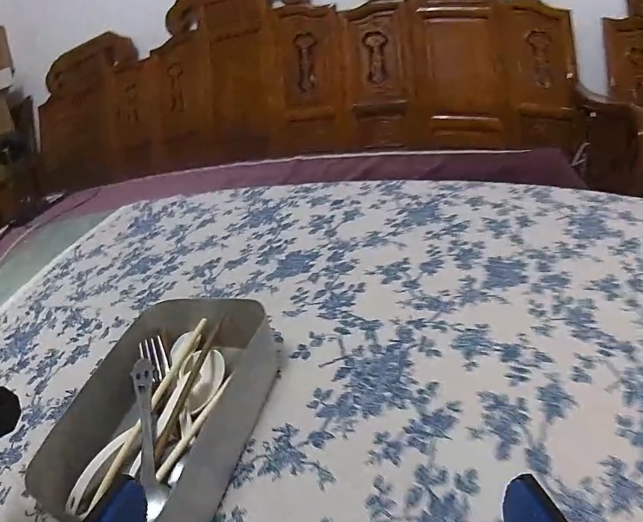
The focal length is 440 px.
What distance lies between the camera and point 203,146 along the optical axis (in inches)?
58.65

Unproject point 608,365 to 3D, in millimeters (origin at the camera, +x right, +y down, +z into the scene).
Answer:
(233, 73, 295)

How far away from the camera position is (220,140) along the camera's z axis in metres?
1.464

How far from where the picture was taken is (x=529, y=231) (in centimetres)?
50.9

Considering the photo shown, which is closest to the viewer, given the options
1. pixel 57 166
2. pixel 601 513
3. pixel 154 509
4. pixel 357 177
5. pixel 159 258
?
pixel 601 513

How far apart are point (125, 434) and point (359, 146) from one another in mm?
1180

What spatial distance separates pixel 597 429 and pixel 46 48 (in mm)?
2284

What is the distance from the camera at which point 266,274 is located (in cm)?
49.5

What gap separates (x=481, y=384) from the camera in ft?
0.993

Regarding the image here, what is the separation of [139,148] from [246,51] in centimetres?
55.7

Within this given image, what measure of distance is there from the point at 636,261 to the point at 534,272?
0.147 meters

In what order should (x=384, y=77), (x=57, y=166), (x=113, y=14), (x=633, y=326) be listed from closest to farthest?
1. (x=633, y=326)
2. (x=384, y=77)
3. (x=113, y=14)
4. (x=57, y=166)

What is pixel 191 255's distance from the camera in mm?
576

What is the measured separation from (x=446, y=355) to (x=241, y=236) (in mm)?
355

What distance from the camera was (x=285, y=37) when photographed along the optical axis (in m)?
1.308

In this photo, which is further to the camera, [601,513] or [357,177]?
[357,177]

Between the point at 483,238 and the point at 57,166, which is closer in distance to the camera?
the point at 483,238

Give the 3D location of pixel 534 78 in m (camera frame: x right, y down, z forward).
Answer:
(0.604, -0.569, 1.111)

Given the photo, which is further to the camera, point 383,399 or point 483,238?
point 483,238

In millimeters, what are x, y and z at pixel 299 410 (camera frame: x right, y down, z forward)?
(-16, 109, 309)

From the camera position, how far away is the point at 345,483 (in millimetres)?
247

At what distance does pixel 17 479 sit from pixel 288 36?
54.56 inches

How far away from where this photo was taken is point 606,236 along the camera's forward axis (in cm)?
47.9
